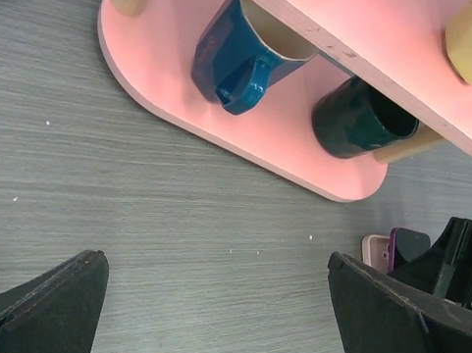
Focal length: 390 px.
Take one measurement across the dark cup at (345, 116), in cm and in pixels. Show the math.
True size: about 9.2 cm
Edge pixels: (321, 99), (386, 145)
Size in pixels = sqrt((386 - 321)^2 + (145 - 99)^2) = 80 px
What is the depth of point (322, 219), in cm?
47.1
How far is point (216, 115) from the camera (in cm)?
38.8
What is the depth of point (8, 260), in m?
0.295
